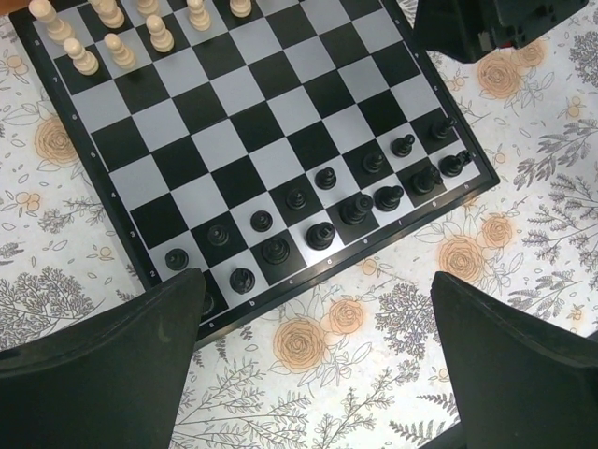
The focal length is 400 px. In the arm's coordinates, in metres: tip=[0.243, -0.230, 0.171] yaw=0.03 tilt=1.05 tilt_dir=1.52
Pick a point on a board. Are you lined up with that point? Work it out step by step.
Board: at (286, 93)
Where the gripper would land if it went straight down: (294, 288)
Offset right in the picture: about -0.008 m
Offset up in the picture: about 0.150 m
Picture right, in the arm's axes = (cos(yaw), sin(yaw)) = (cos(0.03), sin(0.03)) = (1.000, 0.030)
Picture up, in the arm's axes = (-sin(yaw), cos(yaw)) = (-0.030, 1.000)
Move = offset right * picture right + offset up * picture up = -0.008 * (1.000, 0.030) + 0.150 * (-0.030, 1.000) = (-0.013, 0.150) m
Target = tip + move = (0.243, -0.230) + (-0.013, 0.150) = (0.230, -0.080) m
Distance to move = sqrt((-0.013)^2 + 0.150^2) = 0.151 m
Lined up (within 0.02 m)? 0.151 >= 0.02, so no
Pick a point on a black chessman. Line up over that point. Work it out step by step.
Black chessman: at (321, 231)
Where the gripper would land if it went straight down: (294, 288)
Offset right in the picture: about 0.016 m
Offset up in the picture: about 0.037 m
Picture right, in the arm's axes = (cos(yaw), sin(yaw)) = (cos(0.03), sin(0.03)) = (1.000, 0.030)
Picture up, in the arm's axes = (-sin(yaw), cos(yaw)) = (-0.030, 1.000)
Move = offset right * picture right + offset up * picture up = 0.016 * (1.000, 0.030) + 0.037 * (-0.030, 1.000) = (0.015, 0.037) m
Target = tip + move = (0.243, -0.230) + (0.015, 0.037) = (0.258, -0.193) m
Distance to move = sqrt(0.015^2 + 0.037^2) = 0.040 m
Lined up already (within 0.02 m)? 0.040 >= 0.02, so no
